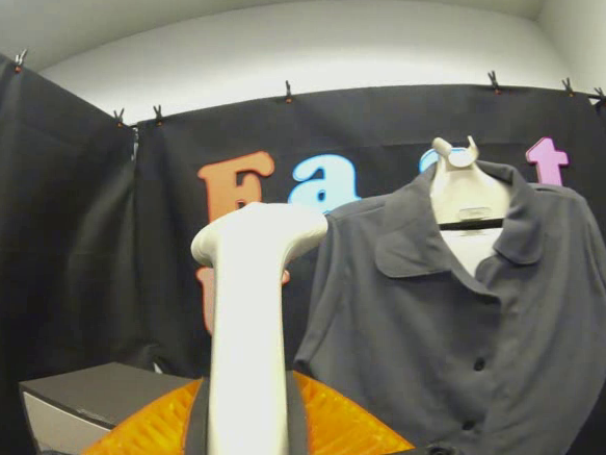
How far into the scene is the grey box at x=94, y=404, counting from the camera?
Approximately 43 cm
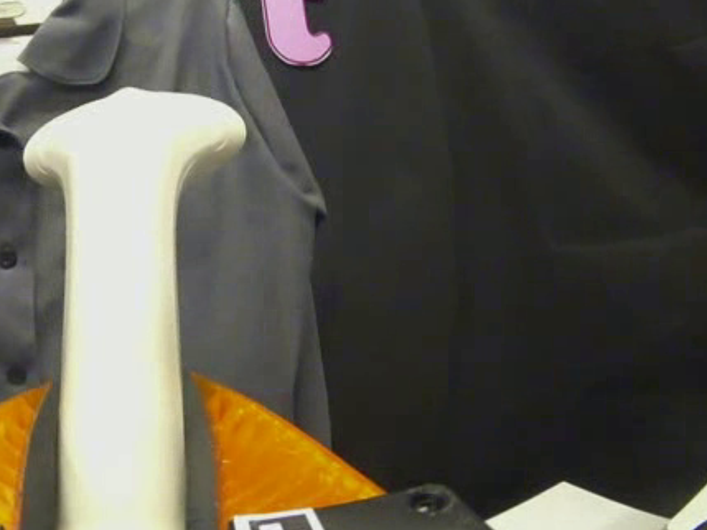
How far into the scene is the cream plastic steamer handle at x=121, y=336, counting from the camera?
Approximately 12 cm
